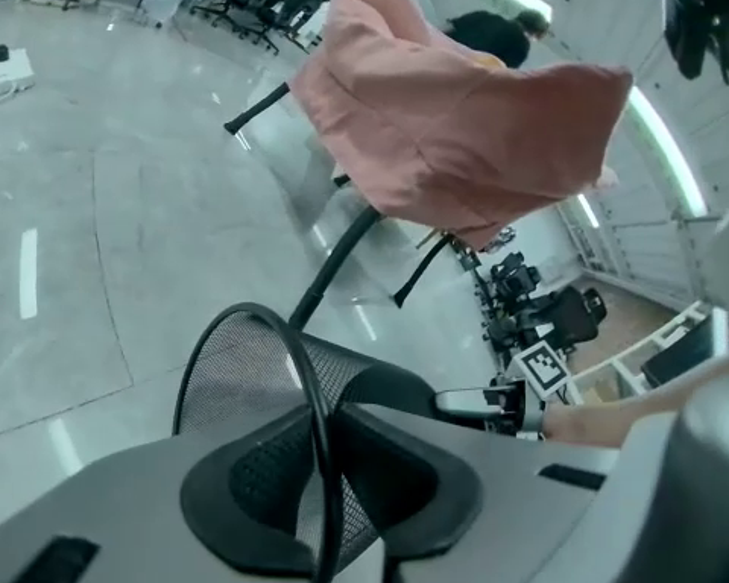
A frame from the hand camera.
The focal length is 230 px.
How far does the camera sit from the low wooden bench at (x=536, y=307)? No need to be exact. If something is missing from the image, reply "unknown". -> unknown
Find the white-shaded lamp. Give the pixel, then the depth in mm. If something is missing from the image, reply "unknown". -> unknown
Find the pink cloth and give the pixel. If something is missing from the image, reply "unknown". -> (x=451, y=99)
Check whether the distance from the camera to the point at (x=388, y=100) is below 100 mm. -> no
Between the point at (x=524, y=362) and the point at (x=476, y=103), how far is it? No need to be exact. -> 314 mm
